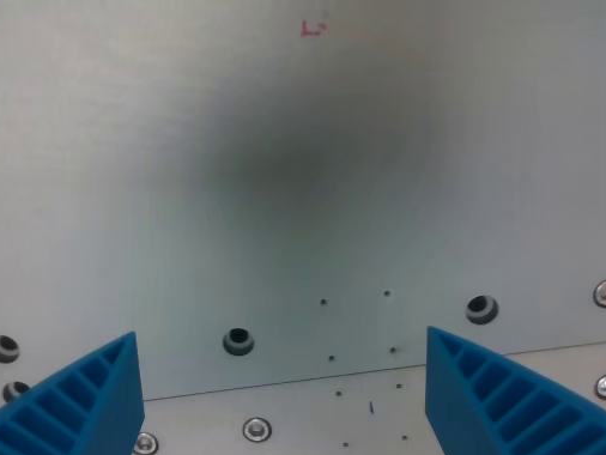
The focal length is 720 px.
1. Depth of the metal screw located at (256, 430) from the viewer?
0.452 m
